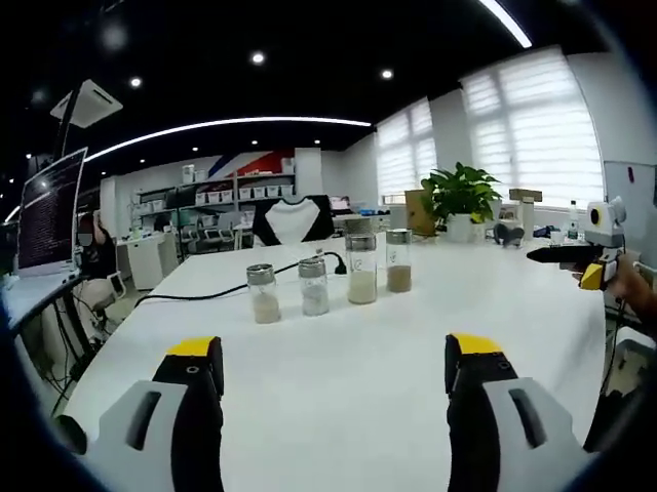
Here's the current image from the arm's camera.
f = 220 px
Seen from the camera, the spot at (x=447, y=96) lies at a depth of 222.0 cm.
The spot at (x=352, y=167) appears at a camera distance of 518.7 cm.
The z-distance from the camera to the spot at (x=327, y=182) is 535.5 cm.
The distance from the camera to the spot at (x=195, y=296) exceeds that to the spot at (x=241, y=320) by 7.0 cm.
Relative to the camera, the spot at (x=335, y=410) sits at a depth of 15.4 cm.
